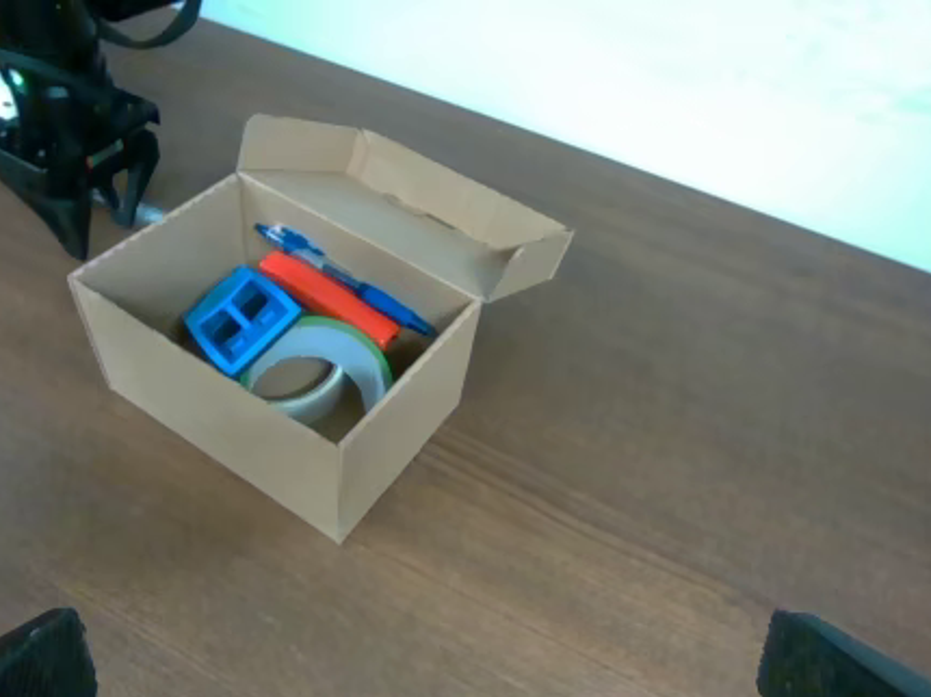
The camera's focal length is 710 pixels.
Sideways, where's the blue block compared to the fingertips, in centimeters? left: 11.0
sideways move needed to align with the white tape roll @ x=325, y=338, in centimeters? left: 6.6
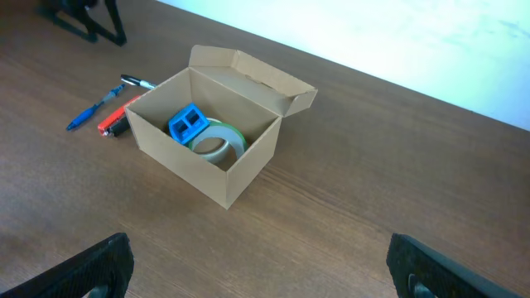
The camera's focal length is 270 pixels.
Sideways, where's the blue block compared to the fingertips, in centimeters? left: 11.2
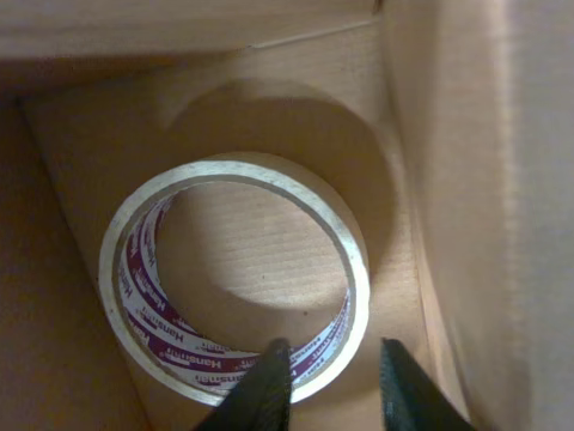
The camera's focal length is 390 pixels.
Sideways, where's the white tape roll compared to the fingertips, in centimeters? left: 5.1
